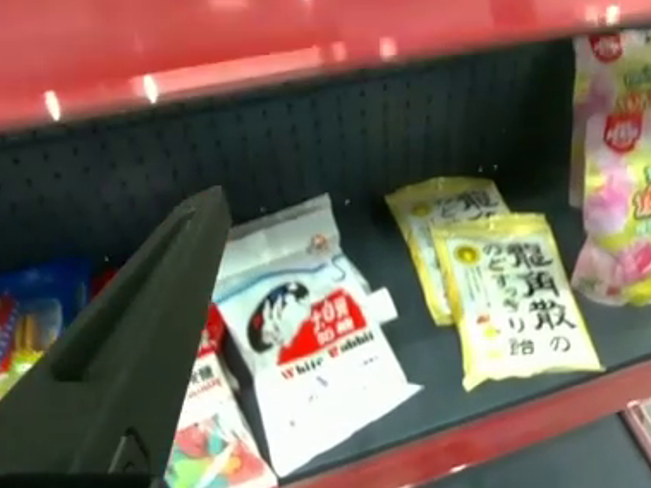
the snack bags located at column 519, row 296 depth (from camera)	53 cm
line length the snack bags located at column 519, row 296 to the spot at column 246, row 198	30 cm
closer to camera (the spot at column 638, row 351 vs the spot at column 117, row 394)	the spot at column 117, row 394
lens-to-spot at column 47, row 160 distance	54 cm
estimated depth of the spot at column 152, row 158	56 cm
